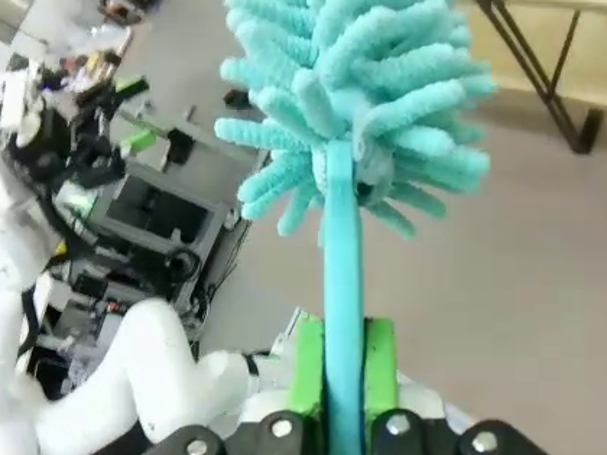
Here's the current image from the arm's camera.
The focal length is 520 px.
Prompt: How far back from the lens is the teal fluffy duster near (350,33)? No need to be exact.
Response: 141 mm

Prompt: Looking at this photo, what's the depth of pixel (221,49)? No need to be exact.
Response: 3372 mm

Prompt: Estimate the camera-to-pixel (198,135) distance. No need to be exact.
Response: 2353 mm

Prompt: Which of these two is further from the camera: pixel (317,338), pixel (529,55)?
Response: pixel (529,55)

